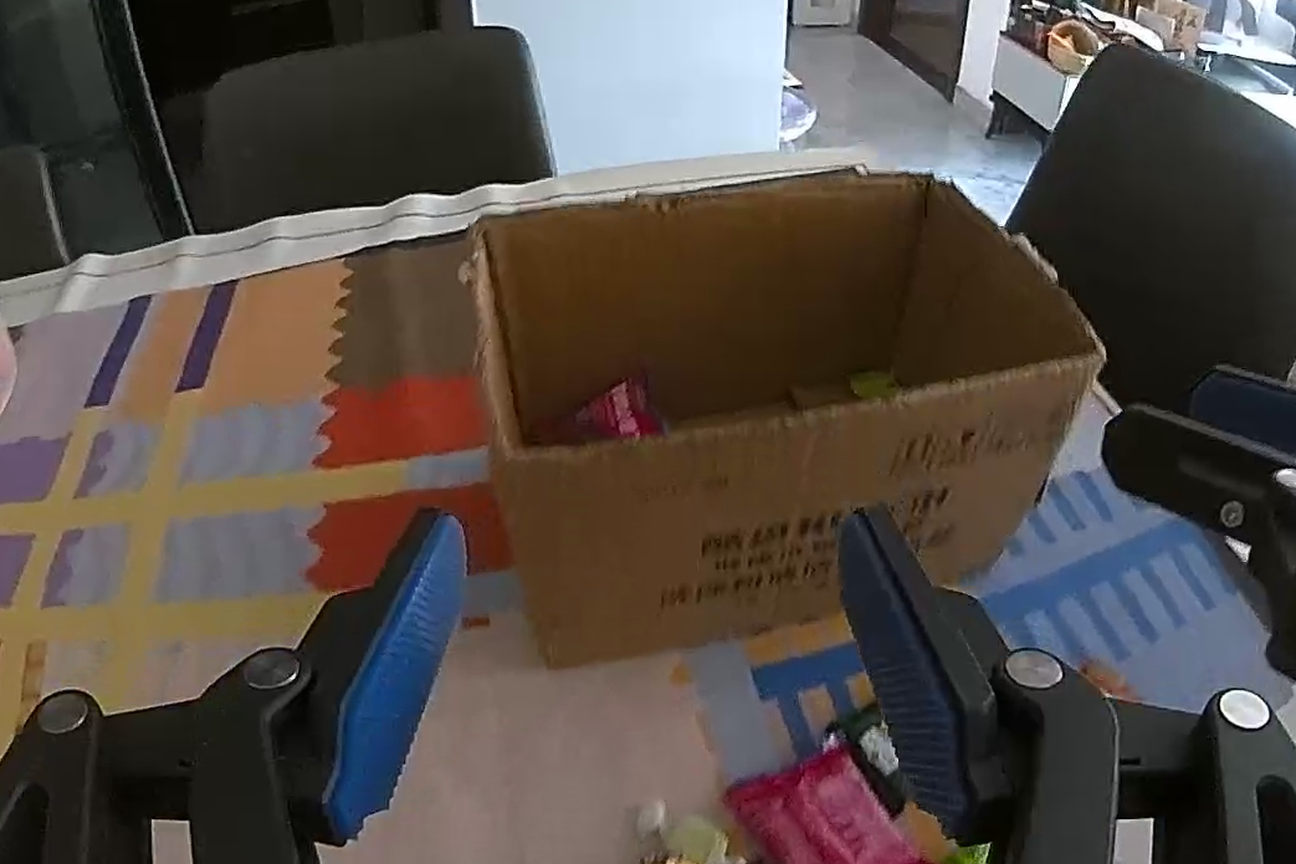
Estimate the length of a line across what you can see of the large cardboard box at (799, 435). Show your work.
Actual size ≈ 20.0 cm
Edge pixels: (767, 183), (822, 616)
Apparent size = √((822 - 767)² + (616 - 183)²) = 436 px
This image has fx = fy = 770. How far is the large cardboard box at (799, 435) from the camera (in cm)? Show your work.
Depth = focal length × actual size / apparent size = 770 × 20.0 / 436 = 35.3 cm
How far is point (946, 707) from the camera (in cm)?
7.0
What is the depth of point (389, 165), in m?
0.728
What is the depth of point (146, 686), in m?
0.290
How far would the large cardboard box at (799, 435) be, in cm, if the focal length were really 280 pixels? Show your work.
Depth = focal length × actual size / apparent size = 280 × 20.0 / 436 = 12.8 cm
